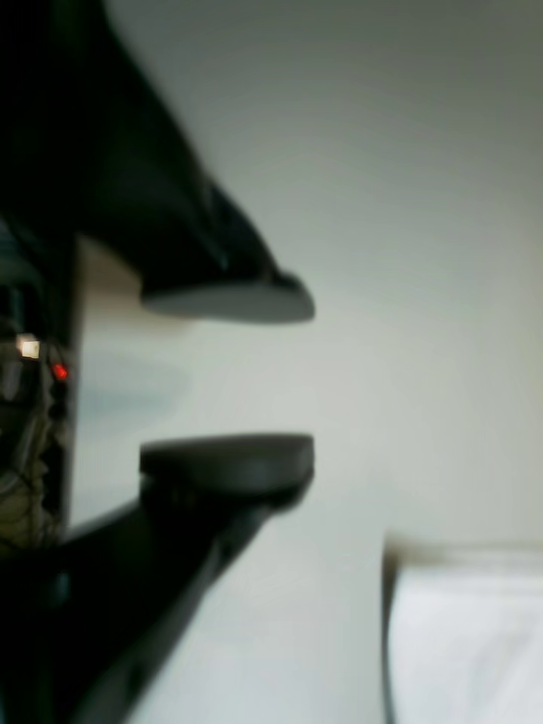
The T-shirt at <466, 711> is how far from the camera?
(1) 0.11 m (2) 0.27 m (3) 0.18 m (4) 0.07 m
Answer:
3
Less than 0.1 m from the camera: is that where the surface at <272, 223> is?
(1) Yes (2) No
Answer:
2
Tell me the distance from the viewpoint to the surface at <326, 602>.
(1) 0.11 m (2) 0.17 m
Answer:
2
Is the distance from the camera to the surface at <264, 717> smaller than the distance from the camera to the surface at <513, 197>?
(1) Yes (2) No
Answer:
1
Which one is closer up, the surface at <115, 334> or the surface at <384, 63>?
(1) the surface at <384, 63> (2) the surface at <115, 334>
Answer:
2
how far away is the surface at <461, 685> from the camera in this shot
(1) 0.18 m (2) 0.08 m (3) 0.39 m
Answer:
1
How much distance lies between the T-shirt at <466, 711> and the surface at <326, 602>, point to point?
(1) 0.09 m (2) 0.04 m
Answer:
1
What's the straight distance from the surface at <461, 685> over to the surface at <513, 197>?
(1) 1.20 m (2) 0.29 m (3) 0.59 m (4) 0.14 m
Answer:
2
